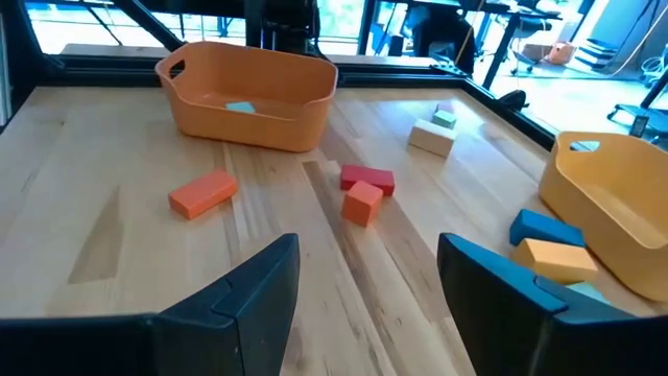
### From the camera's viewpoint, should the orange block @ (207,191) be moved right or left to close the sideways gap to the teal block @ (444,119)?
Right

### Is a leftward move in the image the correct choice for getting from the orange block @ (207,191) to the teal block @ (444,119)?
No

### If the orange block @ (207,191) gets picked up only if it is not farther from the camera than the teal block @ (444,119), does the orange block @ (207,191) get picked up?
Yes

### After mirroring the image left-to-right, on which side of the gripper, left or right, would the blue block @ (534,226) sit?
Left

### If you ran np.flipud on the photo, which side would the blue block @ (534,226) appear on, right or left?
Right

